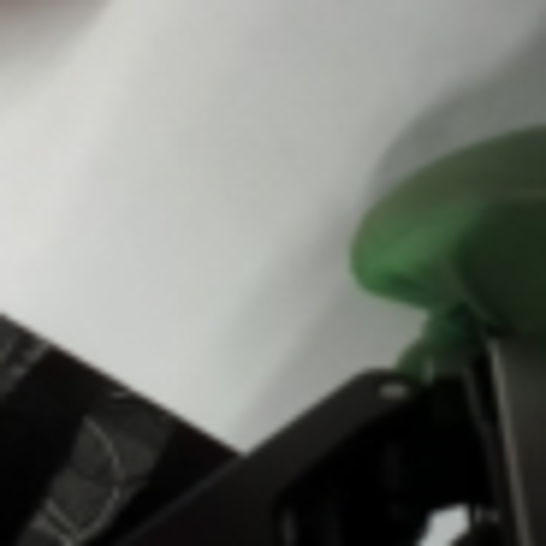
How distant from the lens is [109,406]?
1.369m

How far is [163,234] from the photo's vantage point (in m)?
0.239

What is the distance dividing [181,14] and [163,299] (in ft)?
0.301

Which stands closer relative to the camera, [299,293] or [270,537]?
[270,537]

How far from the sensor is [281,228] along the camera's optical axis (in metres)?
0.232

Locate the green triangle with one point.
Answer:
(537, 228)

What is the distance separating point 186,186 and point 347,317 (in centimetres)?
6.7

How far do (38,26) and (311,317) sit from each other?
121 millimetres

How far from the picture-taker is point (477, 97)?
208 millimetres

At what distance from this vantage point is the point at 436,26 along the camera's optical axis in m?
0.202

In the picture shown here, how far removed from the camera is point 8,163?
238 millimetres

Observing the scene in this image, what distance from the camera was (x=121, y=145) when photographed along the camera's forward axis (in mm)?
230

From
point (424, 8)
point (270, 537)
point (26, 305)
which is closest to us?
point (270, 537)

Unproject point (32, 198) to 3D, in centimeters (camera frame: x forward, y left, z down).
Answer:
(24.1, 7.4, -2.4)

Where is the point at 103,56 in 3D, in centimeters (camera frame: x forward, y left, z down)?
(22.0, 4.9, -6.5)

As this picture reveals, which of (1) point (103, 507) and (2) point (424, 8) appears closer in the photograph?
(2) point (424, 8)

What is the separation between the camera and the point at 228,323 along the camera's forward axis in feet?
0.813

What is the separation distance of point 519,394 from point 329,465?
27mm
